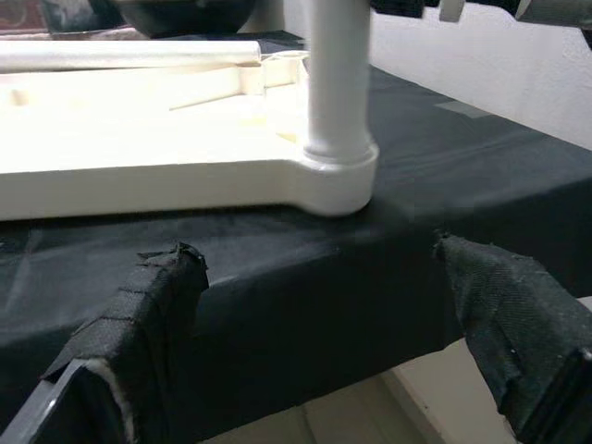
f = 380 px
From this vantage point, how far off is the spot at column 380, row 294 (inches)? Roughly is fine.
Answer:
Looks like 9 inches.
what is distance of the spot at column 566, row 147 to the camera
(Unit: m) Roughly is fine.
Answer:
0.33 meters, roughly.
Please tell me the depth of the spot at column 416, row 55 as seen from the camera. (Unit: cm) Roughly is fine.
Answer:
I'd say 54 centimeters.
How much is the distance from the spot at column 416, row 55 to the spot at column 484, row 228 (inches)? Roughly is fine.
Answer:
~15 inches
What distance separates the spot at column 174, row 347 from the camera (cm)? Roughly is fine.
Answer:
Roughly 8 centimeters.
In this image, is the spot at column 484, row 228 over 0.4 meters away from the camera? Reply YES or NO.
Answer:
NO
